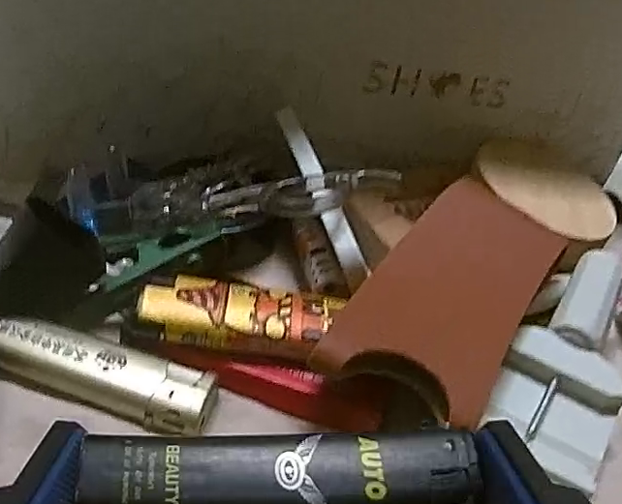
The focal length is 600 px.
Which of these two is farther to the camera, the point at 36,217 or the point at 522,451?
the point at 36,217

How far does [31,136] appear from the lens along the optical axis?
0.691 ft

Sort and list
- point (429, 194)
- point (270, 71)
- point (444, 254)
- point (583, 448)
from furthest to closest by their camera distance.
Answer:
point (429, 194) > point (270, 71) > point (444, 254) > point (583, 448)

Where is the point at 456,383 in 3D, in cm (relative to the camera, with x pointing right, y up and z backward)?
(3.7, -3.3, -14.4)

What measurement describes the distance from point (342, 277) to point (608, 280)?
9.4 centimetres

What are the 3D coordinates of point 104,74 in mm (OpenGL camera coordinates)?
(-74, 65, -200)

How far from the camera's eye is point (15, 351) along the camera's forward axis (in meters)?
0.15

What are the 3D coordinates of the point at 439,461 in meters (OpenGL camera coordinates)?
(0.024, -0.039, -0.104)

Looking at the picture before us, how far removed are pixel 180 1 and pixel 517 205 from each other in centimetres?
14.1

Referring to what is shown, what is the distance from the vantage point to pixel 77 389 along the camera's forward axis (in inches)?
5.73

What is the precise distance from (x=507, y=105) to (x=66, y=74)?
17.8cm

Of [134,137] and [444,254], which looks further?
[134,137]

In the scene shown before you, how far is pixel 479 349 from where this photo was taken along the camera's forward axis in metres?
0.15

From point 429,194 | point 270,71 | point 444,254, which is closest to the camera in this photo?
point 444,254

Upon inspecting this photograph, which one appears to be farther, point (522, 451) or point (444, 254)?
point (444, 254)

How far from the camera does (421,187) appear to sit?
0.784 ft

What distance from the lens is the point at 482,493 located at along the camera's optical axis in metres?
0.10

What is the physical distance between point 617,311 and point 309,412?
135 millimetres

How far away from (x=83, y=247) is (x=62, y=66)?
7.8 cm

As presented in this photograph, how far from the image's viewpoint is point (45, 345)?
0.15 meters

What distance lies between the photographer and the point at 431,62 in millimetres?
221

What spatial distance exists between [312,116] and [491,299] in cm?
10.4

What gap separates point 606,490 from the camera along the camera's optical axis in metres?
0.15
